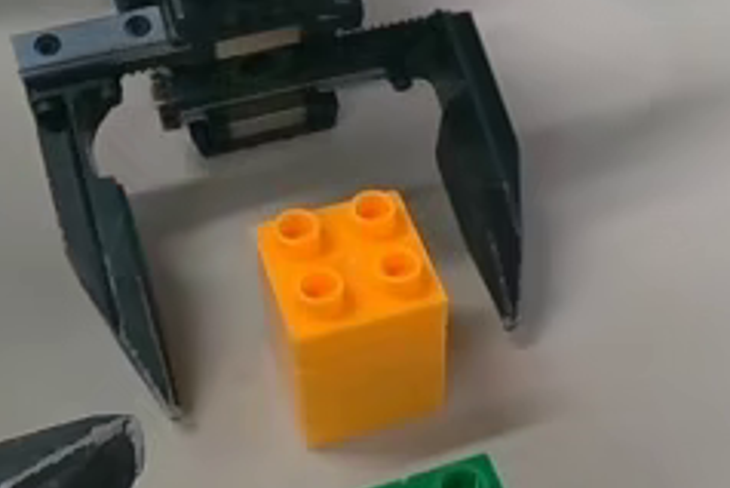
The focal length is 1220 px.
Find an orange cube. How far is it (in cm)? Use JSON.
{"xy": [348, 271], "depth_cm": 22.7}
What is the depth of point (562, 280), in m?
0.278
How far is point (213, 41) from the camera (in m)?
0.244
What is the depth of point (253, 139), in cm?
30.0
